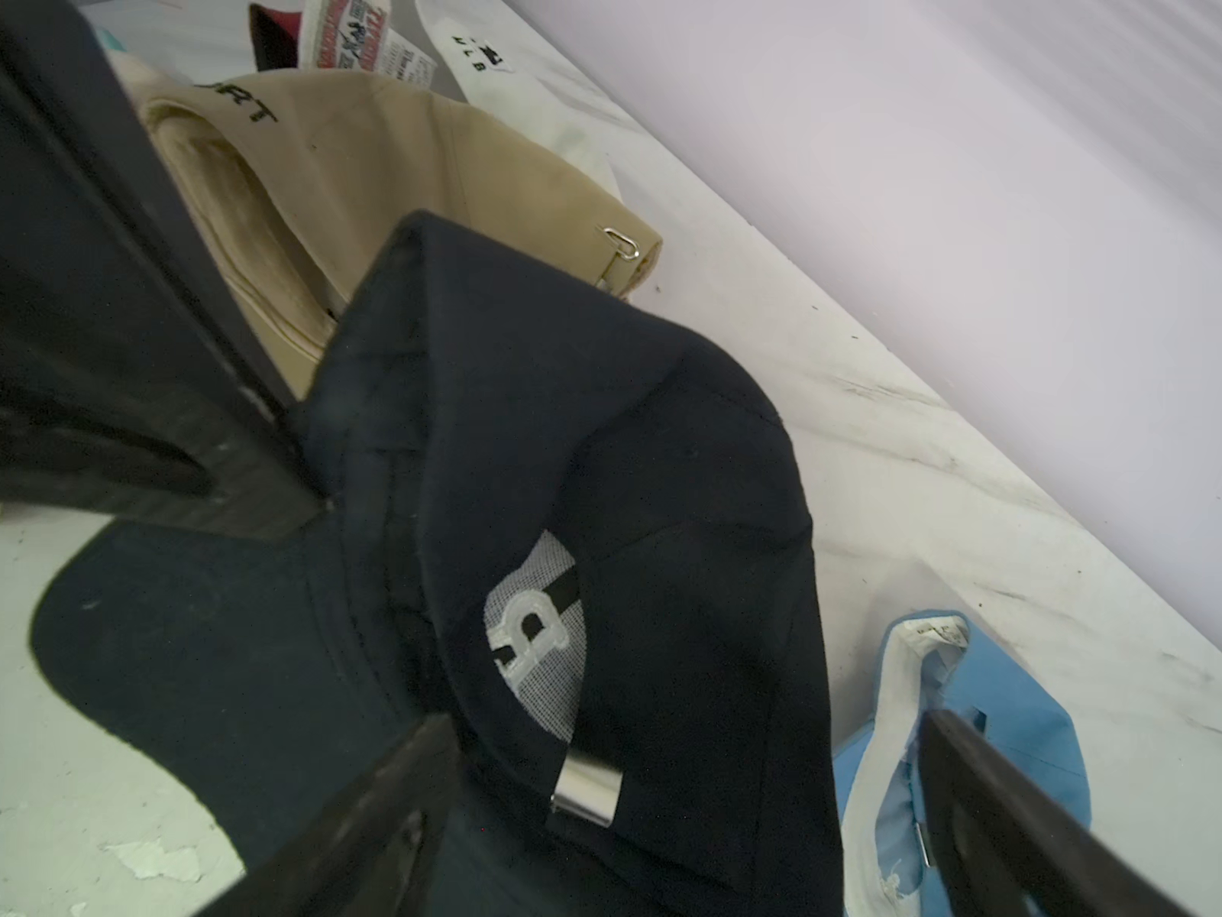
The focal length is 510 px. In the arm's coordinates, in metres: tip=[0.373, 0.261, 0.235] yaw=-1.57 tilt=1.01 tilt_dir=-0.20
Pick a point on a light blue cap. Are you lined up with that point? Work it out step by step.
Light blue cap: pixel (1018, 738)
Where the gripper would land, going straight down: (602, 748)
Gap right in the image ≈ 0.278 m
Gap up in the image ≈ 0.010 m
Image right, in the arm's axes = (cos(yaw), sin(yaw)) = (cos(-1.57), sin(-1.57)) = (0.001, -1.000)
Image up, in the arm's axes = (-sin(yaw), cos(yaw)) = (1.000, 0.001)
Move = gap right × image right + gap up × image up = 0.278 × (0.001, -1.000) + 0.010 × (1.000, 0.001) = (0.010, -0.278) m
New position = tip + move = (0.373, 0.261) + (0.010, -0.278) = (0.383, -0.017) m
Distance to move = √(0.010² + (-0.278)²) = 0.278 m
Lined up (within 0.02 m)? 0.278 ≥ 0.02, so no
